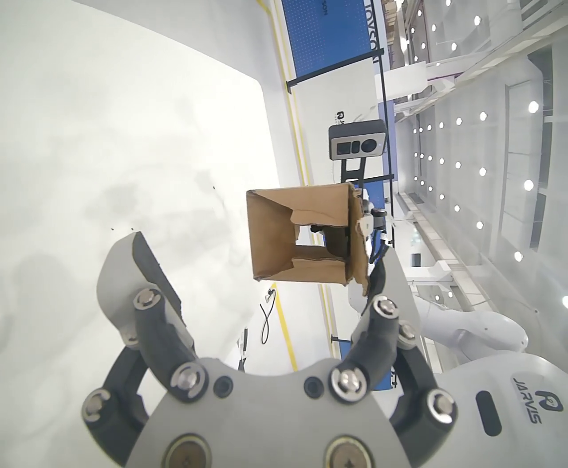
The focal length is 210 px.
**Question:** distance camera the surface at column 415, row 217
[centimeters] Round it.
**Answer:** Approx. 660 cm.

**Question:** distance camera the surface at column 286, row 152
[centimeters] Round it.
**Answer:** Approx. 262 cm.

**Question:** distance camera the surface at column 159, row 133
[centimeters] Round it.
**Answer:** Approx. 32 cm.

**Question:** distance camera the surface at column 496, row 222
[centimeters] Round it.
**Answer:** Approx. 459 cm.

